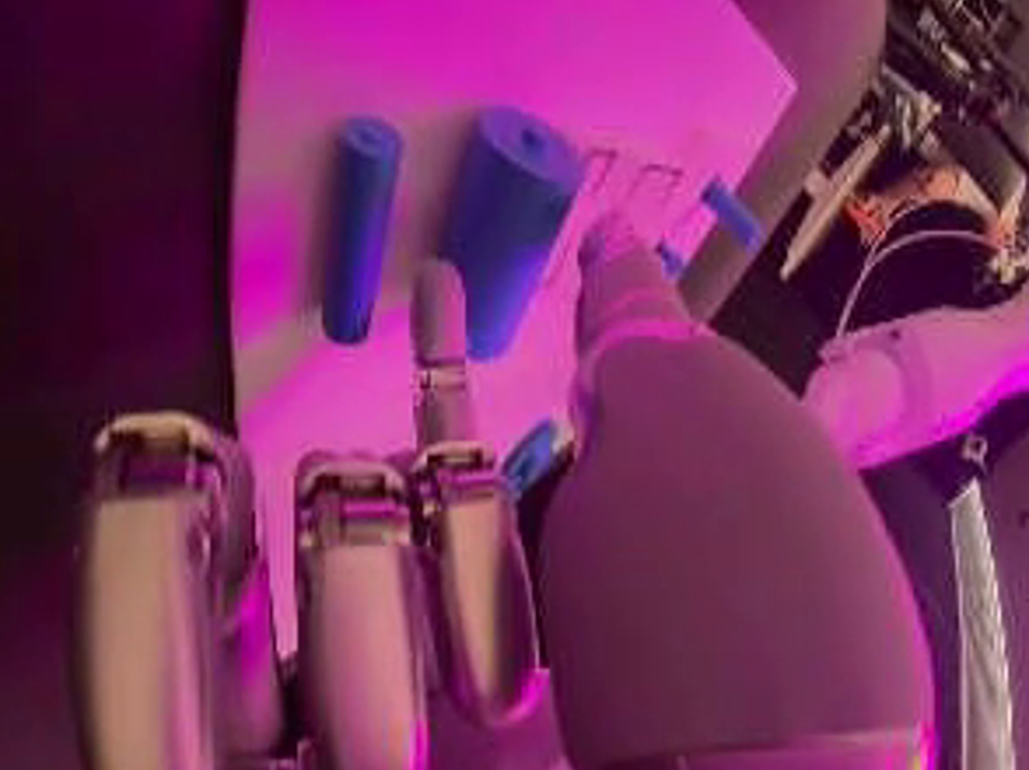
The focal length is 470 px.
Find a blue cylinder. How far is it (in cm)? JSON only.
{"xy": [365, 169], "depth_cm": 9.7}
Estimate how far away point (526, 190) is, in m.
0.118
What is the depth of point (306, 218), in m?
0.109
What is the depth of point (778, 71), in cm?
27.0
